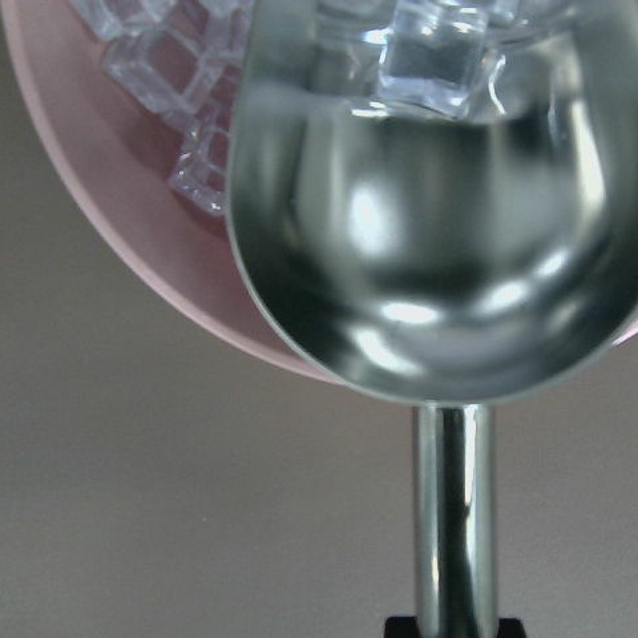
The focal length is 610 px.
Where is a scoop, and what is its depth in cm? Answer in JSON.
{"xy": [447, 262], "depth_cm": 13.1}
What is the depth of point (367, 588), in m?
0.243
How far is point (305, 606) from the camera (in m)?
0.243
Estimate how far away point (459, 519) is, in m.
0.111
